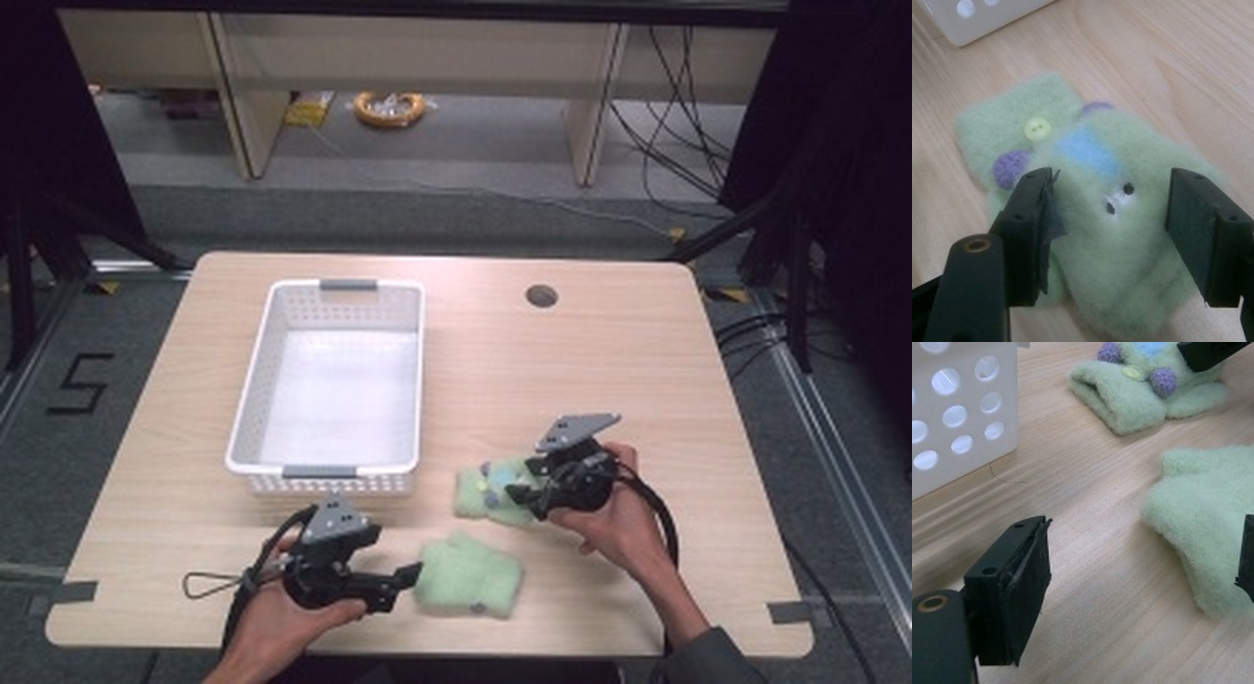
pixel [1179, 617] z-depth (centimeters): 12.8
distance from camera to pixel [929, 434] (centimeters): 11.9
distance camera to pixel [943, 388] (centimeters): 10.8
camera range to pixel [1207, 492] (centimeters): 13.5
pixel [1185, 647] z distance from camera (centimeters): 12.1
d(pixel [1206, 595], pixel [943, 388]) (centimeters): 12.0
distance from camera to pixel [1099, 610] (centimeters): 12.6
